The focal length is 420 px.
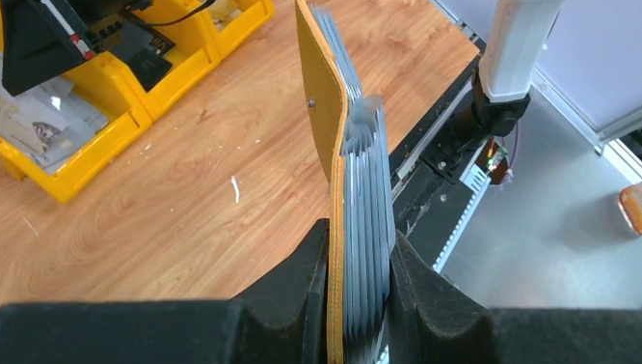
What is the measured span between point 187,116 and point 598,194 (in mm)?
737

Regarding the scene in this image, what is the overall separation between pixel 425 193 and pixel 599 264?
363 millimetres

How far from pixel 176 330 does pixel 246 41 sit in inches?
23.57

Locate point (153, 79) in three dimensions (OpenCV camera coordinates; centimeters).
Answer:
(-18.8, -11.6, 48.9)

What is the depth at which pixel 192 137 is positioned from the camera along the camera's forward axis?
50.9 cm

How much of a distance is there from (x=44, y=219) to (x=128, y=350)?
0.466 meters

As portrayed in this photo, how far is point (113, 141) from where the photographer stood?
441mm

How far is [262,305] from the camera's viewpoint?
0.077m

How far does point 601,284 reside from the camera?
661mm

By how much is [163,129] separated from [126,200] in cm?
9.3

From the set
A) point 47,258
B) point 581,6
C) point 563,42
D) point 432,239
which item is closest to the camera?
point 47,258

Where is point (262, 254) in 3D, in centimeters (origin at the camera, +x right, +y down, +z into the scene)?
(-6.5, 8.2, 48.7)

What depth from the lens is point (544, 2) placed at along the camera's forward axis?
1.211ft

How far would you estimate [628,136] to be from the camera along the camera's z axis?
2141 millimetres

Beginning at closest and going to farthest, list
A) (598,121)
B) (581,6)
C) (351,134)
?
(351,134) → (581,6) → (598,121)

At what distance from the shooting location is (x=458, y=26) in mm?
814

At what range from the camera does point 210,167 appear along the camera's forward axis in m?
0.504

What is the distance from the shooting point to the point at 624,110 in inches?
30.04

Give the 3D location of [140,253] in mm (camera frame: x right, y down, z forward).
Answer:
(-182, 72, 444)

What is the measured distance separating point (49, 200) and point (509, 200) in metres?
0.616

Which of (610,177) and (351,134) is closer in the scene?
(351,134)

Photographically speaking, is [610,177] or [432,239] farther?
[610,177]
